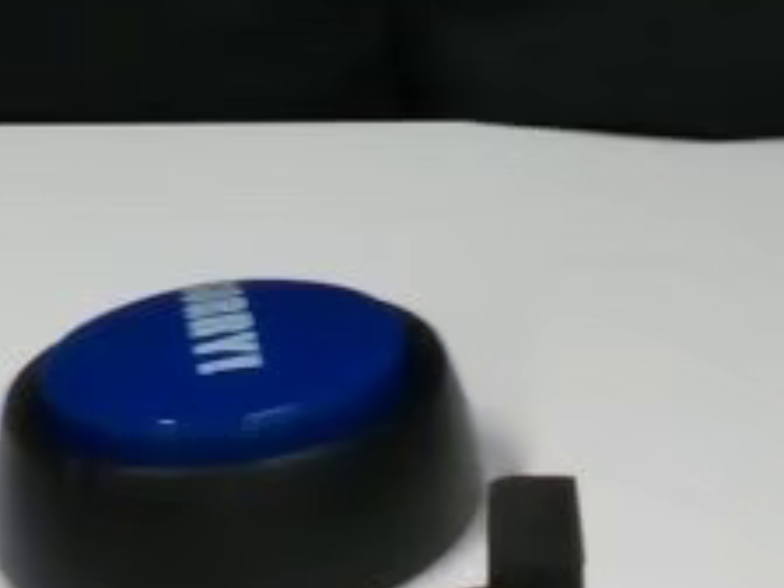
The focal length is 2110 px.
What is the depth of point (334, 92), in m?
0.625
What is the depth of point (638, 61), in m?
0.572
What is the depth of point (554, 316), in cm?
46.5
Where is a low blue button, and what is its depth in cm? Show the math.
Position in the image: (211, 372)
Edges: (36, 388), (410, 359)
Size in pixels = sqrt((410 - 36)^2 + (388 - 359)^2) = 375 px
Real size: about 6.4 cm
Distance = focal length * real size / size in pixels = 2110 * 6.4 / 375 = 36.0 cm
